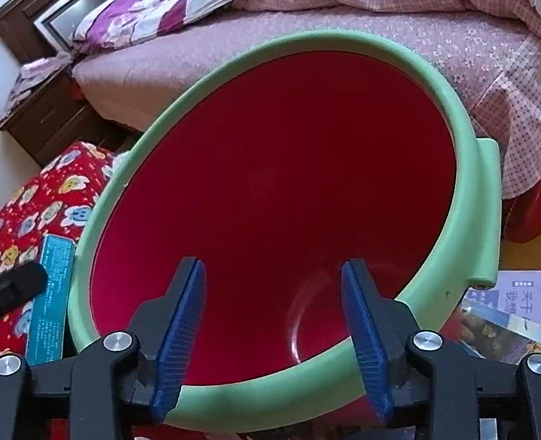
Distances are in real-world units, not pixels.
Between point (480,47) and point (181,168), the distance is 349 mm.
Between point (21,74) and point (273,63), the distance is 1940 mm.
Between point (168,247) and point (335,102), the distance is 163 mm.
Point (181,168) appears at a camera distance of 296 mm.
Point (512,98) is more remote from the camera than point (273,63) by 66 mm.
From the viewpoint of this photo, point (168,247) is 288 mm away.
Along the camera's viewing axis, point (21,74) is 1583 mm out.
Point (335,102) appears at a camera distance of 256 mm.
